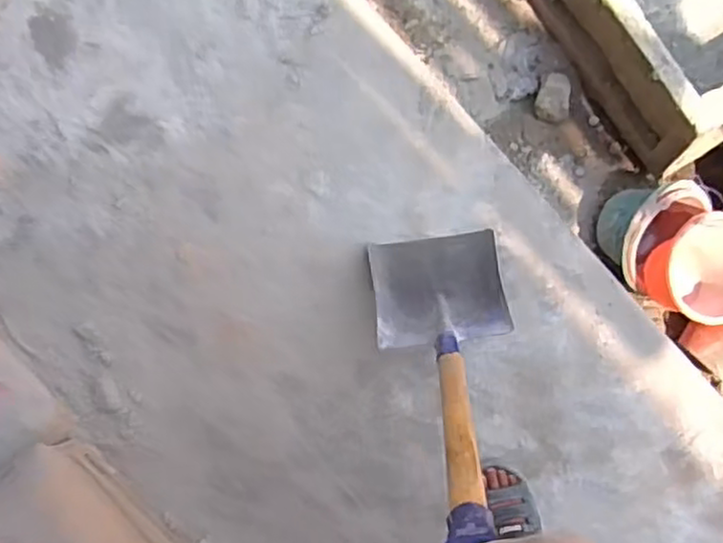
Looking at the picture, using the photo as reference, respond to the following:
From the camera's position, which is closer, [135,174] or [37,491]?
[37,491]

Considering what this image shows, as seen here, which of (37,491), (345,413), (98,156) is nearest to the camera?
(37,491)

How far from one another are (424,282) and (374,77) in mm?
420

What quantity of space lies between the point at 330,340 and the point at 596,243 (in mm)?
751

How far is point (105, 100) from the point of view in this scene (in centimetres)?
156.0

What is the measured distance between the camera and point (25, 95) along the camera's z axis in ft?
5.167

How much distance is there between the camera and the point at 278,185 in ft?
4.867

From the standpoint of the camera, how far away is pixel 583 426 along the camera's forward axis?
135.5cm

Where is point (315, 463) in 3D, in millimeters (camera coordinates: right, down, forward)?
(-85, 369, 1381)

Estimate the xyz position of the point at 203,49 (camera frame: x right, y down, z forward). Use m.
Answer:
(-0.299, -0.429, 1.546)

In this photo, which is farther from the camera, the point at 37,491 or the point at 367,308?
the point at 367,308

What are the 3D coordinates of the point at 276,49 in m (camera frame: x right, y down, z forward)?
(-0.156, -0.430, 1.523)

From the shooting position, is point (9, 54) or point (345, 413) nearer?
point (345, 413)

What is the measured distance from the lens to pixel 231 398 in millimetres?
1410

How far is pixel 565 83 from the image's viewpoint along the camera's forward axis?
1.709 metres

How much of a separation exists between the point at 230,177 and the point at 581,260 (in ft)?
2.342

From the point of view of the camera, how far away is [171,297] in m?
1.458

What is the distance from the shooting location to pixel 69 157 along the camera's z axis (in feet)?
5.055

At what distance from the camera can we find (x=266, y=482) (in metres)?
1.385

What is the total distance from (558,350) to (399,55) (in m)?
0.656

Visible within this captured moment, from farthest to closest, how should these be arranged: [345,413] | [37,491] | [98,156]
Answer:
[98,156] → [345,413] → [37,491]

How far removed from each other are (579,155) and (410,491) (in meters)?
0.958

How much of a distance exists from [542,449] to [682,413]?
287 mm
